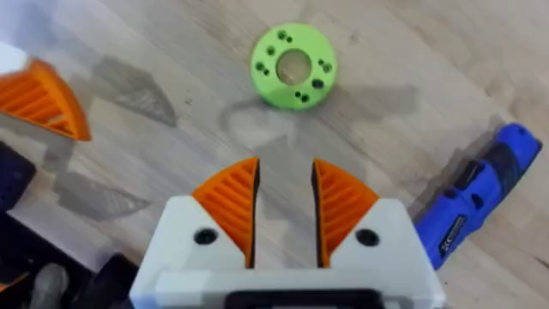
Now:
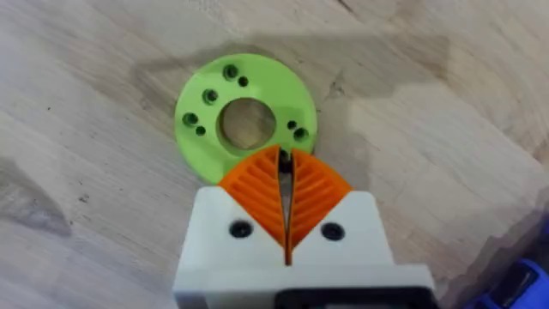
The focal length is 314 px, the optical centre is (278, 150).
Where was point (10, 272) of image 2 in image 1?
[136, 150]
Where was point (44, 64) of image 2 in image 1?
[177, 15]
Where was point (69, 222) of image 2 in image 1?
[176, 117]
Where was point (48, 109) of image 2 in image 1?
[176, 42]
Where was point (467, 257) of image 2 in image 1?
[440, 164]
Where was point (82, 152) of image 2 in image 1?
[192, 71]
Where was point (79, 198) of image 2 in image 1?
[186, 101]
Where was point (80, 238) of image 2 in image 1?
[183, 129]
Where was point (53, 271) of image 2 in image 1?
[163, 151]
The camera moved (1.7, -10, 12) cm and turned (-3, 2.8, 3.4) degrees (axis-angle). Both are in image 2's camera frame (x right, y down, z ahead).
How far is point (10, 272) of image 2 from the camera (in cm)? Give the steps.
Match in image 1: (136, 150)
Lens distortion: small
Corrected for the turn = (136, 150) rotated by (3, -2.8, -3.4) degrees = (117, 142)
Disparity in y = 142 - 272 = -130 px
Pixels from centre = 142 - 150 = -8 px
Depth = (focal length * move down - pixels from centre * move ahead) / disparity = (314 * (-10) - (-8) * 12) / (-130) = (-3140 - (-96)) / (-130) = -3044 / (-130) = 23.4 cm
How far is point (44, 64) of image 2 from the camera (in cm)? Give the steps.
Match in image 1: (177, 15)
Lens distortion: small
Corrected for the turn = (177, 15) rotated by (3, -2.8, -3.4) degrees = (148, -1)
Disparity in x = 148 - 44 = 104 px
Pixels from centre = 148 - 278 = -130 px
Depth = (focal length * move right - pixels from centre * move ahead) / disparity = (314 * 1.7 - (-130) * 12) / 104 = (533.8 - (-1560)) / 104 = 2093.8 / 104 = 20.1 cm
